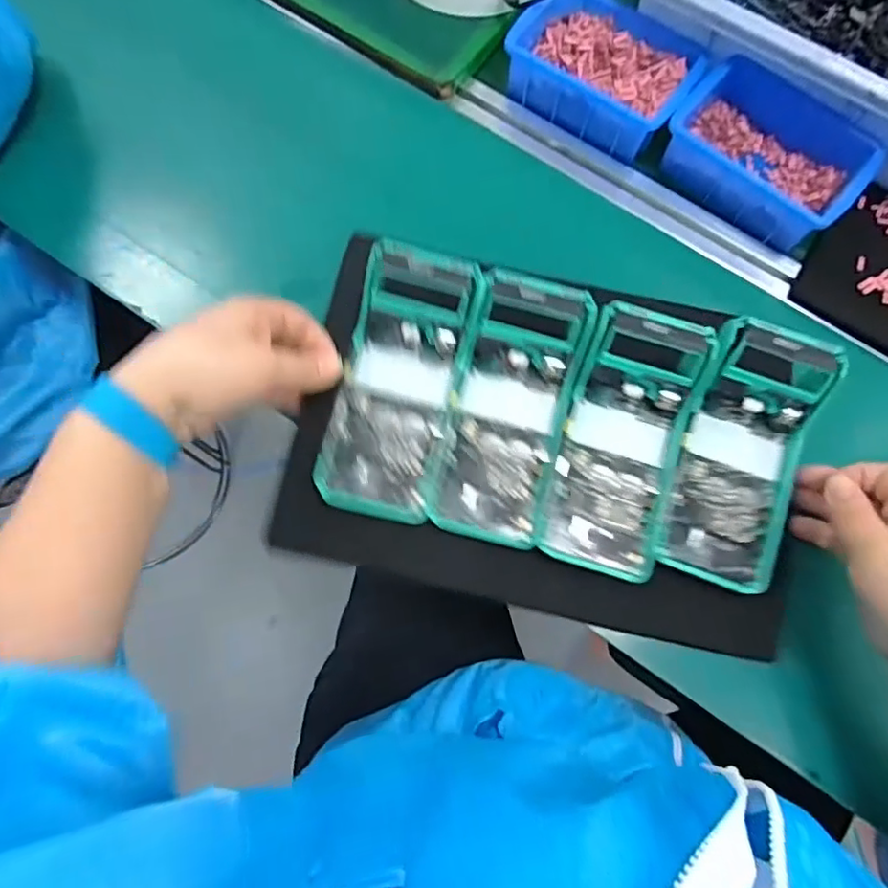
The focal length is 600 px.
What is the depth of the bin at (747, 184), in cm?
49.6
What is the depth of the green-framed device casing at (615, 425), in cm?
41.6
